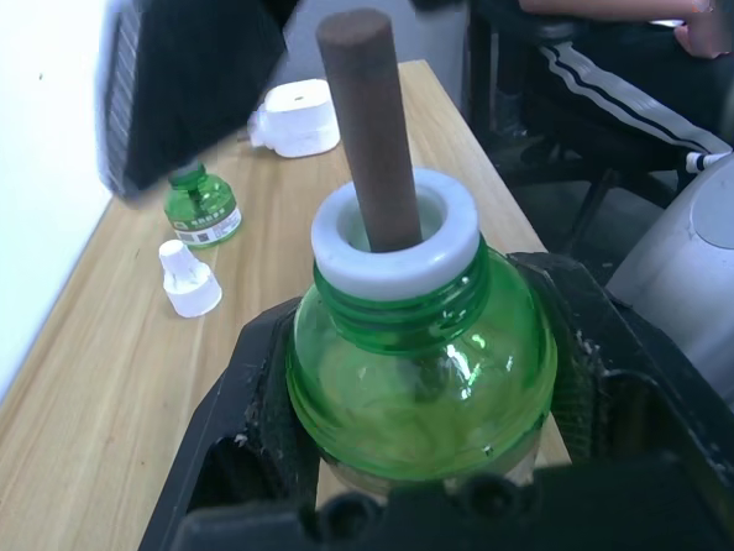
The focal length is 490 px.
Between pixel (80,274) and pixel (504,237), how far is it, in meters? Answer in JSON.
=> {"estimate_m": 0.254}
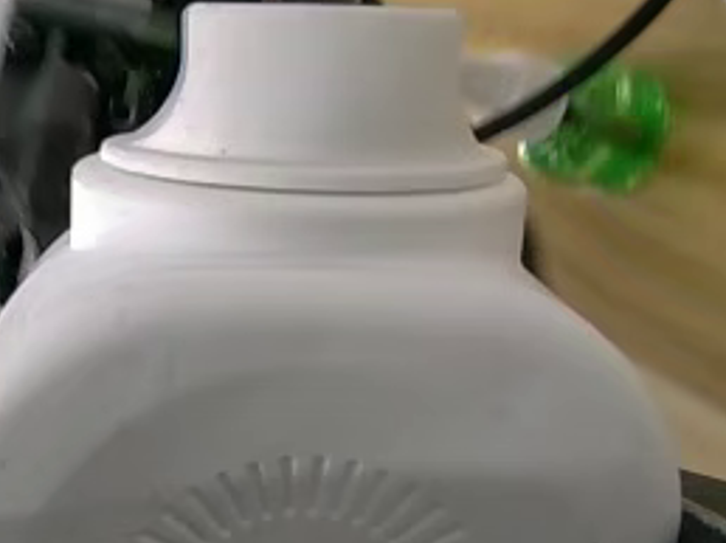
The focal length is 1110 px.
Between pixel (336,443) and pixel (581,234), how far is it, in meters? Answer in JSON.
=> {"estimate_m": 0.343}
